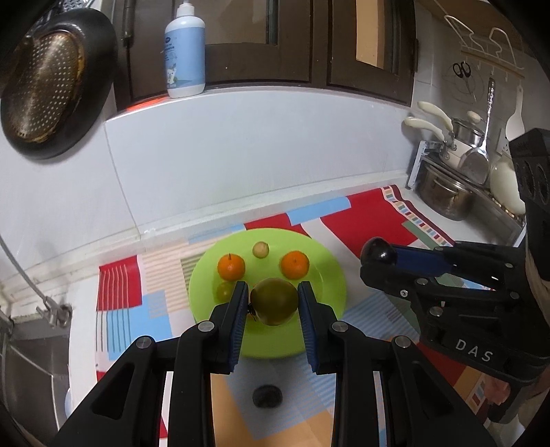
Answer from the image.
Input: How do the small pale fruit near (260, 249) and the large green fruit near (274, 306) compare, which is closer to the camera?
Output: the large green fruit
Input: How do the lime green plate near (330, 275) and the surface at (278, 348) compare, which is closer to the camera?
Output: the surface at (278, 348)
Input: How do the small green fruit near (224, 291) and the dark fruit near (267, 396) compare, which is closer to the camera?
Output: the dark fruit
Input: How do the surface at (337, 250) and the surface at (345, 307) compare, which is closer to the camera?
Output: the surface at (345, 307)
Input: How do the surface at (290, 294) and the surface at (147, 133) compare, which is closer to the camera?
Output: the surface at (290, 294)
Input: How do the surface at (166, 357) and the surface at (118, 320) compare, which is closer to the camera?
Output: the surface at (166, 357)
